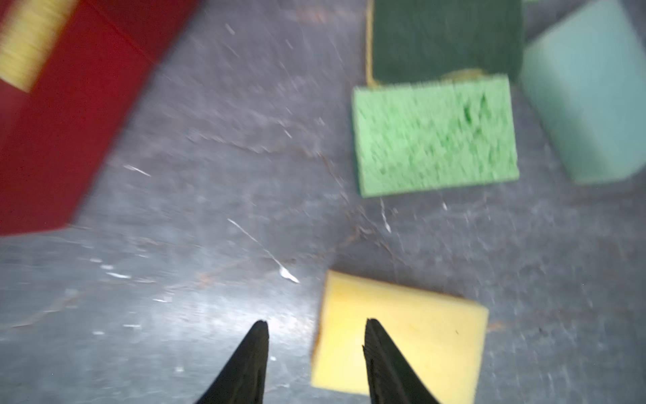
**Would you say the green sponge at (434, 132) sits to the right of the claw? Reply YES or NO.**
YES

**To back the gripper away from the pale sponge at (434, 324) along the image's horizontal axis, should it move left or right?**
left

**Vertical direction only, in the image: which way is the green sponge at (434, 132) from the pale sponge at (434, 324), up or down?**
up

